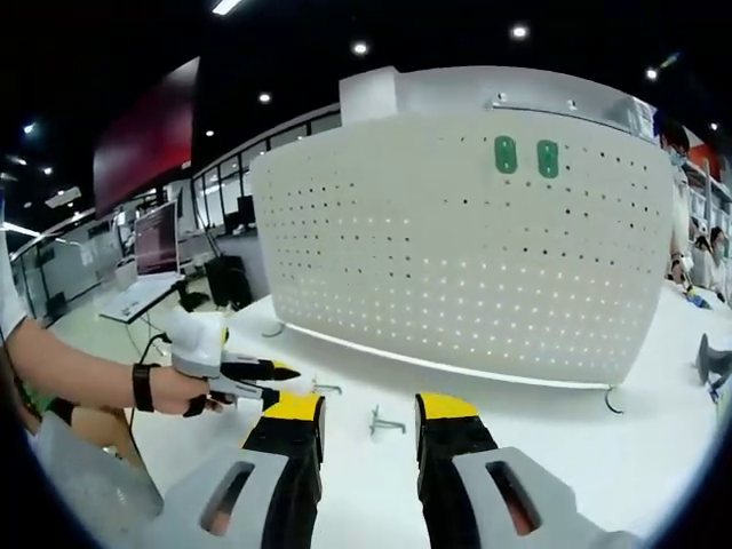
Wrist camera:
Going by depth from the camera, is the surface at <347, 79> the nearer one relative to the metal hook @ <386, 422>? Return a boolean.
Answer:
false
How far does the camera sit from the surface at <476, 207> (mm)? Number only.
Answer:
255
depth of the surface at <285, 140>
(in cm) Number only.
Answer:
363
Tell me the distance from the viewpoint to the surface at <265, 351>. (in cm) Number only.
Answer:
43
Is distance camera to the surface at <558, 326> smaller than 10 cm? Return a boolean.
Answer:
false
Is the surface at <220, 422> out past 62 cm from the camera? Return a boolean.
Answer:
false
